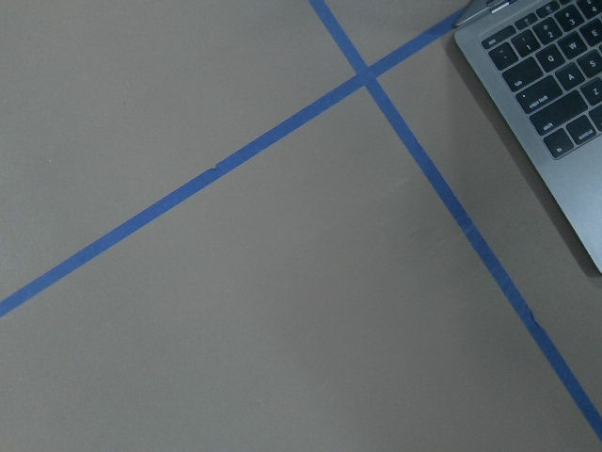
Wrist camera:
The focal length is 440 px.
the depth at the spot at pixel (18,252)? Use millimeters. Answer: 338 millimeters
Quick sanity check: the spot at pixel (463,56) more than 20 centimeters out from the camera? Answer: yep
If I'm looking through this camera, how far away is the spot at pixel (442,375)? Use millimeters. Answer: 318 millimeters
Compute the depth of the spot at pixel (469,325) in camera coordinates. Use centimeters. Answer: 32.0 centimeters
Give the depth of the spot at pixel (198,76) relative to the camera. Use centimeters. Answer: 34.0 centimeters
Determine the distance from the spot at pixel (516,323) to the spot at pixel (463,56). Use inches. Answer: 8.0 inches
